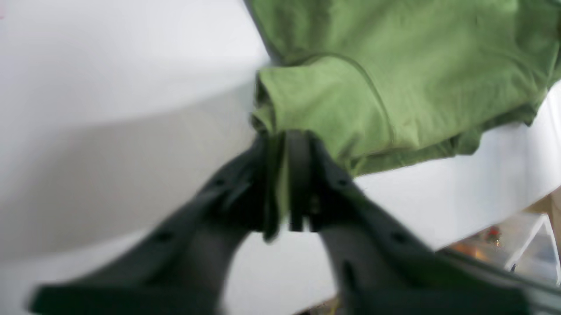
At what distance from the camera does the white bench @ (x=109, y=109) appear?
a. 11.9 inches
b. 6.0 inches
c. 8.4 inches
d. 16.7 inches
c. 8.4 inches
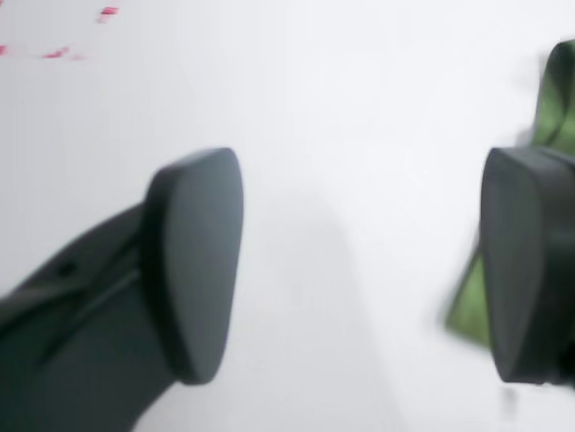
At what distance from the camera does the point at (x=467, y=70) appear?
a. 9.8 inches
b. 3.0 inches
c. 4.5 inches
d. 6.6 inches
a. 9.8 inches
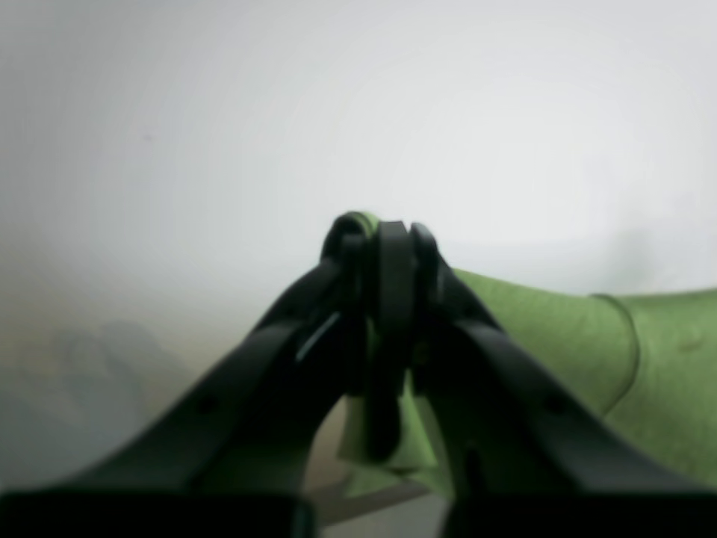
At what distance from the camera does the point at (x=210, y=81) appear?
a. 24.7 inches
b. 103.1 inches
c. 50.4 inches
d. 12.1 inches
d. 12.1 inches
